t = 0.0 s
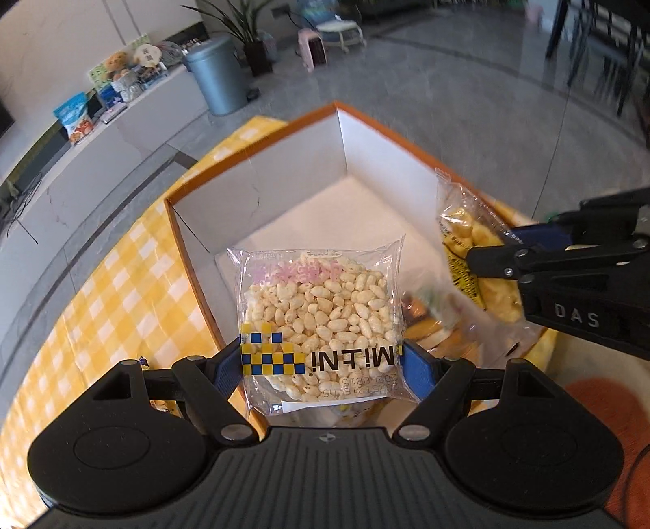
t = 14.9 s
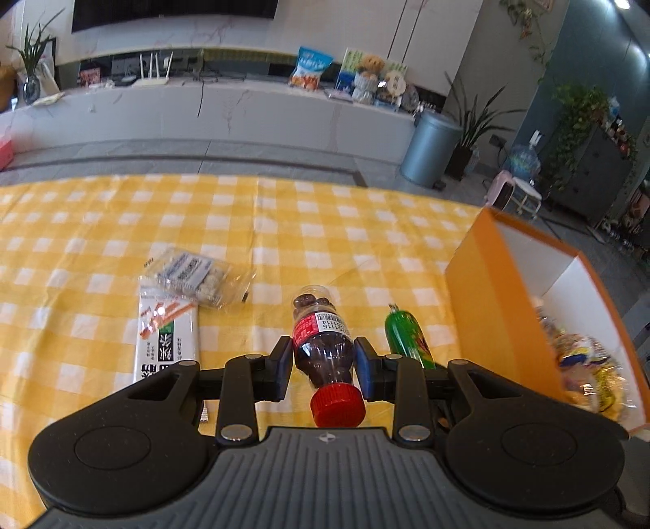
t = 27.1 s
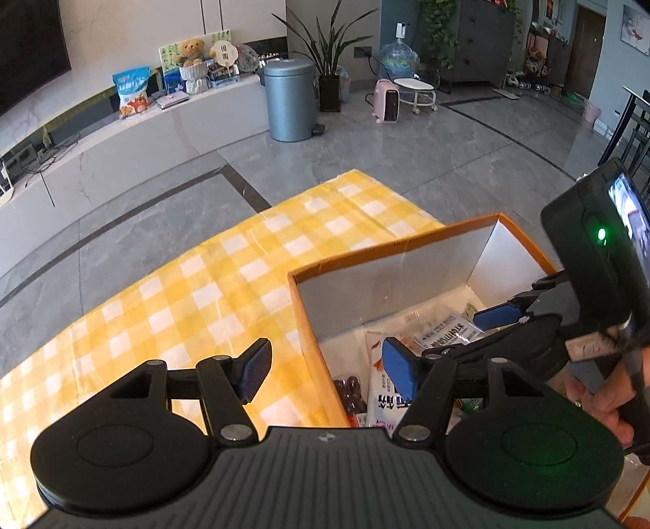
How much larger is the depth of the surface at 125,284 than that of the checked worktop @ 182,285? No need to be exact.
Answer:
0.52 meters, approximately.
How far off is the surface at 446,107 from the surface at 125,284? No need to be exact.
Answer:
Estimated: 2.19 meters.
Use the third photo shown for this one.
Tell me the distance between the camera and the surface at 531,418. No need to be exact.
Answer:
It's roughly 0.05 meters from the lens.
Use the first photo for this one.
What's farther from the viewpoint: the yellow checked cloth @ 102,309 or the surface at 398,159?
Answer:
It's the yellow checked cloth @ 102,309.
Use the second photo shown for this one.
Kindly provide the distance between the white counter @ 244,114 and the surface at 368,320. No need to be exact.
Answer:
Around 1.42 meters, point to point.
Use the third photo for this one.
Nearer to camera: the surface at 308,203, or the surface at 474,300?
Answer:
Pretty sure it's the surface at 474,300.
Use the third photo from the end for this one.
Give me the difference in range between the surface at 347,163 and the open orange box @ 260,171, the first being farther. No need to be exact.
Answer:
Roughly 0.06 meters farther from the camera.
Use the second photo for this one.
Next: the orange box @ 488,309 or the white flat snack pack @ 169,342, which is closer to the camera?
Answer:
It's the white flat snack pack.
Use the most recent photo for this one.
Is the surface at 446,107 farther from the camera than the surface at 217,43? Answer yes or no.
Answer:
Yes
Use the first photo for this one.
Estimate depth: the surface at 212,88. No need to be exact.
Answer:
Estimated at 1.22 meters.
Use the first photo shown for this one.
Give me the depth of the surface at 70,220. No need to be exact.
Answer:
That's 1.10 meters.
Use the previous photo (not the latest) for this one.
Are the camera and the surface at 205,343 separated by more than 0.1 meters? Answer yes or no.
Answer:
Yes
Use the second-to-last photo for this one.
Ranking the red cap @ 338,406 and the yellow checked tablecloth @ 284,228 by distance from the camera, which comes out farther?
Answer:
It's the yellow checked tablecloth.
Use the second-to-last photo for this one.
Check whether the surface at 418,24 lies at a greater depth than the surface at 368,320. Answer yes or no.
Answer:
Yes
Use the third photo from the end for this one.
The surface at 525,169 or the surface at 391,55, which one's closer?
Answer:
The surface at 525,169 is closer.
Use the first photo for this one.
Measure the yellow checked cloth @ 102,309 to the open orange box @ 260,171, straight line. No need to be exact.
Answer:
Approximately 0.28 meters.
